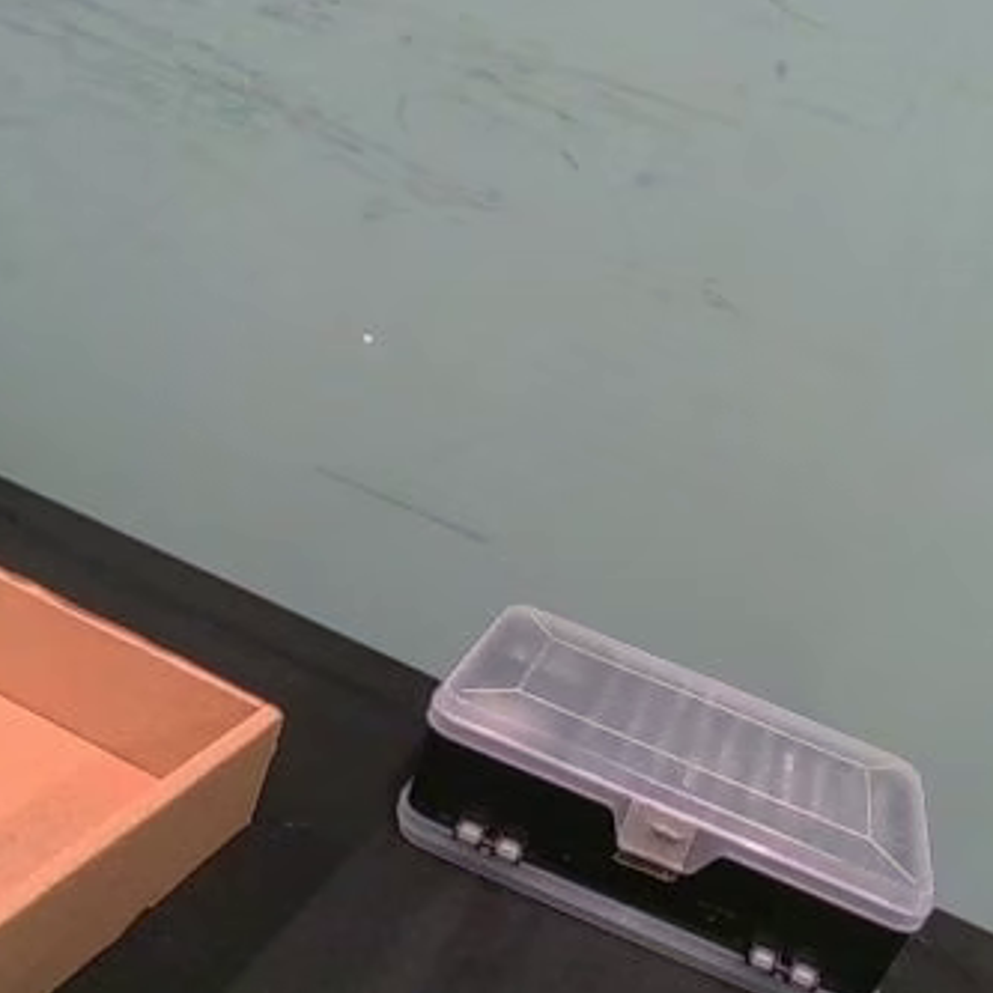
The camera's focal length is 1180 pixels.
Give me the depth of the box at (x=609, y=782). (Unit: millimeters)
About 337 mm.
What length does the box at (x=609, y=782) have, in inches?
Estimated 5.9 in.
